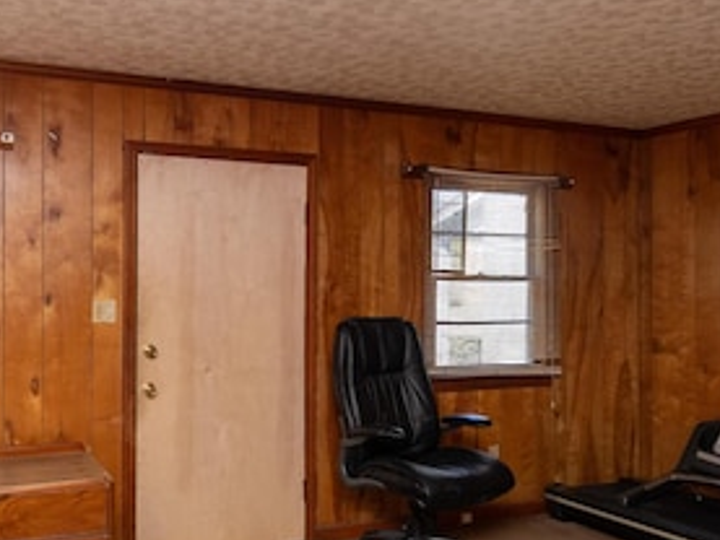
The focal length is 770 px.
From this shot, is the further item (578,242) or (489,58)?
(578,242)

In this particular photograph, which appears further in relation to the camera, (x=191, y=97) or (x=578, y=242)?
(x=578, y=242)

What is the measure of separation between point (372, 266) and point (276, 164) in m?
0.75

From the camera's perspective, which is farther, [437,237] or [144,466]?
[437,237]

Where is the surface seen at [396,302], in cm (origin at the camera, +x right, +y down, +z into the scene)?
(17, 18, 420)

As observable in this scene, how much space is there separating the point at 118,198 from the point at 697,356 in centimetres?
341

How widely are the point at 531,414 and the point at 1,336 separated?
2972 millimetres

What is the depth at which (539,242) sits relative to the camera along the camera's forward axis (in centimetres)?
468

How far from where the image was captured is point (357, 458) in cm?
359

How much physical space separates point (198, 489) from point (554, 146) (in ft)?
9.32

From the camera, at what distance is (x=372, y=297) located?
412 cm

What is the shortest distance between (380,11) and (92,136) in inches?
56.7

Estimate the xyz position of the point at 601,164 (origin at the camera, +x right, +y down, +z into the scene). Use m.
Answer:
(1.42, -0.62, 4.94)

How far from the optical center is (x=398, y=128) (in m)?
4.24

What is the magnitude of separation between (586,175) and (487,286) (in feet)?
3.14

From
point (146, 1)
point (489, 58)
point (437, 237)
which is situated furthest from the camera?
point (437, 237)

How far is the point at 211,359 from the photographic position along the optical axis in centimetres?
368

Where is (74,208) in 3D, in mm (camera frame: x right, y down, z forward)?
(-1296, -275, 3342)

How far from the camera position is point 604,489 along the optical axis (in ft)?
14.7

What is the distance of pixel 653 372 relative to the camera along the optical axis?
5.01 metres

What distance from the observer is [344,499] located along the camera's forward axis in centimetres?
399

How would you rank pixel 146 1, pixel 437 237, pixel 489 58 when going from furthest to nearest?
pixel 437 237 → pixel 489 58 → pixel 146 1

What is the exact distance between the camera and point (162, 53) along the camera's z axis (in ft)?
10.4
